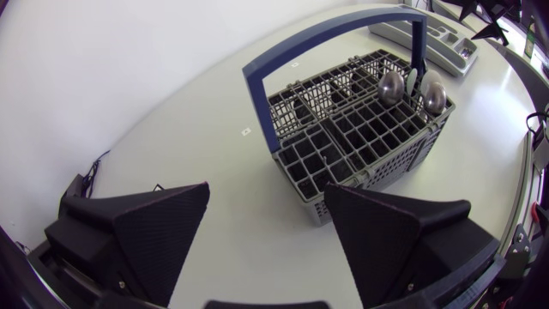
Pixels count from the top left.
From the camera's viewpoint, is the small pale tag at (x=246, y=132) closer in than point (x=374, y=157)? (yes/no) No
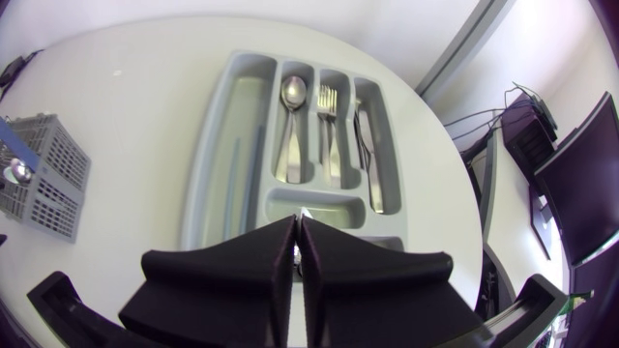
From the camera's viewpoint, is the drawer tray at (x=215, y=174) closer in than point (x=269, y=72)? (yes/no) Yes
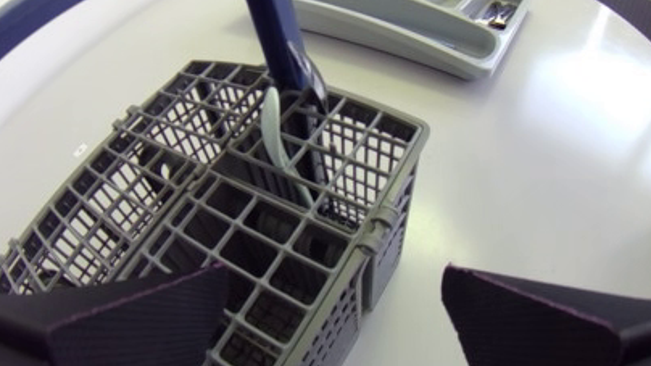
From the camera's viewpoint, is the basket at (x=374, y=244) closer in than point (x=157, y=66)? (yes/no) Yes
